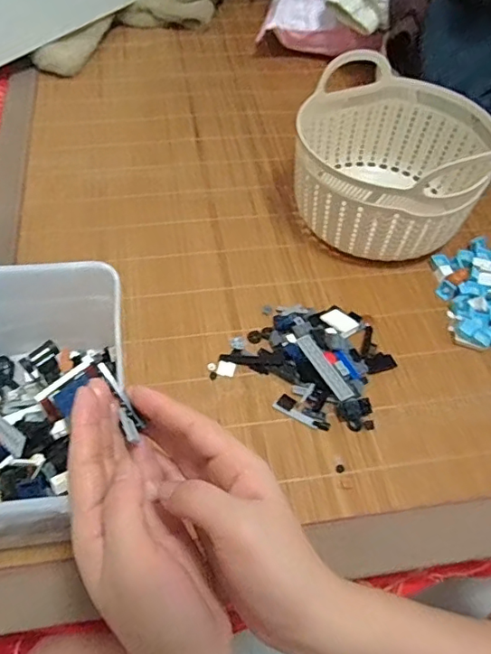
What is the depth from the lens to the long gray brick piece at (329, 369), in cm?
51.9
